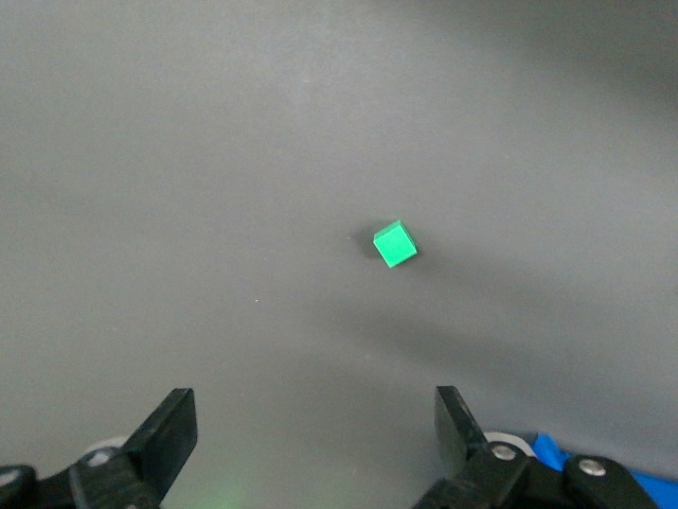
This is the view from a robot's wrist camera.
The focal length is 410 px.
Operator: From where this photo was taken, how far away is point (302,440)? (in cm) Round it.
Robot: About 58 centimeters.
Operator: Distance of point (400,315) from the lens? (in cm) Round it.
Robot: Approximately 52 centimeters.
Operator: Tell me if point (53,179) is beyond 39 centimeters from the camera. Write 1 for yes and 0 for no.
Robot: 1
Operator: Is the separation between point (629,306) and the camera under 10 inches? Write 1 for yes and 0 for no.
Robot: 0
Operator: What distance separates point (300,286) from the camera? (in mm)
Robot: It's 518 millimeters away.
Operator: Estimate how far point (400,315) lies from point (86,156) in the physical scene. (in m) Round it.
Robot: About 0.43 meters.
